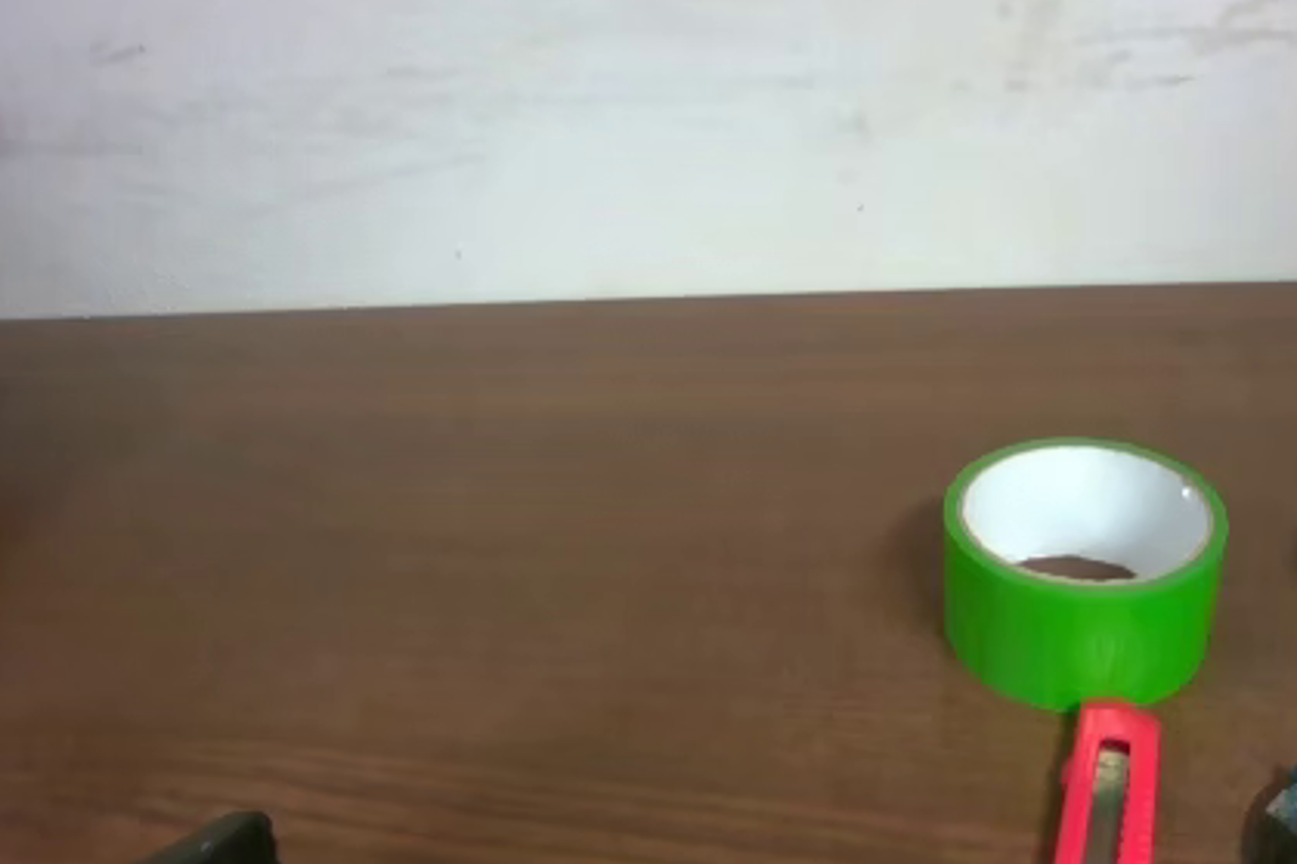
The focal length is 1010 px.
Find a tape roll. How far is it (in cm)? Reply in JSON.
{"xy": [1069, 639], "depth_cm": 30.7}
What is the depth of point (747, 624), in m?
0.377
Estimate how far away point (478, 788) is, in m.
0.323
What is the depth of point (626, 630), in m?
0.381
